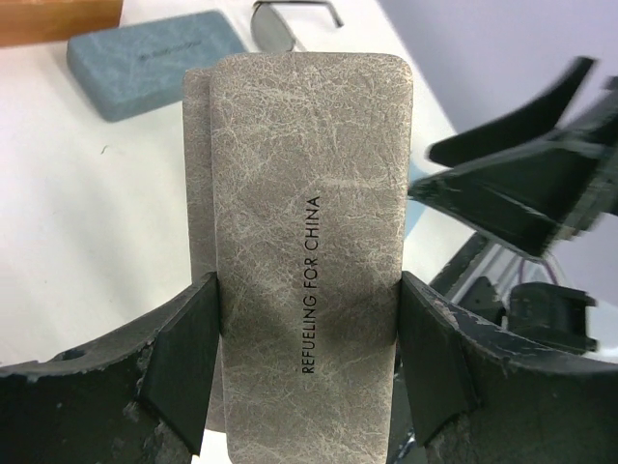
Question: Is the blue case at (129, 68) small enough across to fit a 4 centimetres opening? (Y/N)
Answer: N

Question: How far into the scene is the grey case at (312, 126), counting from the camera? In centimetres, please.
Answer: 11 centimetres, roughly.

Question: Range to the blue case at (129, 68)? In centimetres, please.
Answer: Somewhere near 32 centimetres.

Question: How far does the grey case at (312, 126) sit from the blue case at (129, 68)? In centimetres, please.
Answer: The distance is about 28 centimetres.

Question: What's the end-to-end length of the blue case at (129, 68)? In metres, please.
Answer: It's 0.16 metres long.

